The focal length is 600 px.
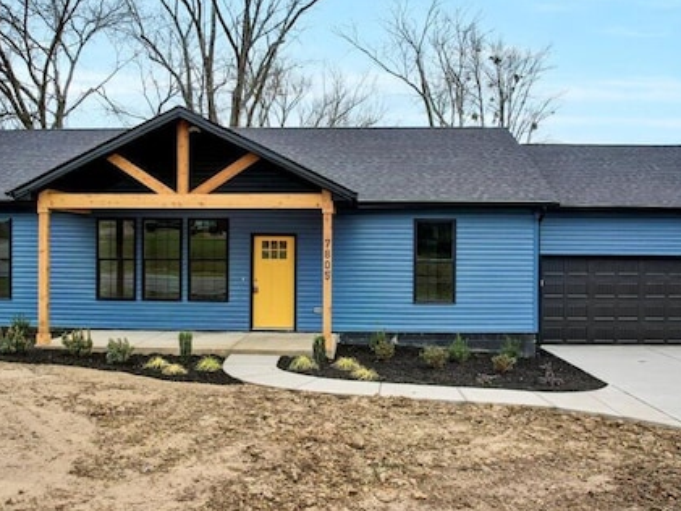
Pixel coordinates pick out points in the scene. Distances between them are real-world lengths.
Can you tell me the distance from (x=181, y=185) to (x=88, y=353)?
10.4ft

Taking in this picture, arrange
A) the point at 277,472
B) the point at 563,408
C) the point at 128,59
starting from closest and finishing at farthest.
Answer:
the point at 277,472, the point at 563,408, the point at 128,59

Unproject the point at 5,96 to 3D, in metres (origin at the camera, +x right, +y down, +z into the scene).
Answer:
(-13.15, -6.26, 23.07)

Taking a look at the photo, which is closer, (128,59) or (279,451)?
(279,451)

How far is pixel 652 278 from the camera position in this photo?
1236 cm

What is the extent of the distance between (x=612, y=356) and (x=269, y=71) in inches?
799

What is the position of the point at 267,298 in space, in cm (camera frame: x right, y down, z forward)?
(-143, 84, 1170)

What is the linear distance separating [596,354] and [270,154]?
6896 mm

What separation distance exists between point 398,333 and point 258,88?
17.6 metres

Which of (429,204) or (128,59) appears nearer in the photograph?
(429,204)

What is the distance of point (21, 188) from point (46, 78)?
16.3 metres

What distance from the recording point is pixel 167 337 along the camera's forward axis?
1086 centimetres

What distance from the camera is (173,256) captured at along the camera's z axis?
11801 mm

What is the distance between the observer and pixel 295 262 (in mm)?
11657

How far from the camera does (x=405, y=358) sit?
10.2 m

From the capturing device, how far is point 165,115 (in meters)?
9.69

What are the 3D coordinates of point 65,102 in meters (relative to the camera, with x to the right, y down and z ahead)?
(-11.25, -6.25, 24.09)

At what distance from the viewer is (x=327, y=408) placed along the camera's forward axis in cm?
698

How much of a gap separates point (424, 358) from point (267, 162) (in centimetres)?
425

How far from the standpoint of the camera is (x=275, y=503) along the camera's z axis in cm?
429

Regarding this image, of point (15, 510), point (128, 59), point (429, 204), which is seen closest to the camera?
point (15, 510)

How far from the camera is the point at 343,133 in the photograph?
14540 mm

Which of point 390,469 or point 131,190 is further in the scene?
point 131,190
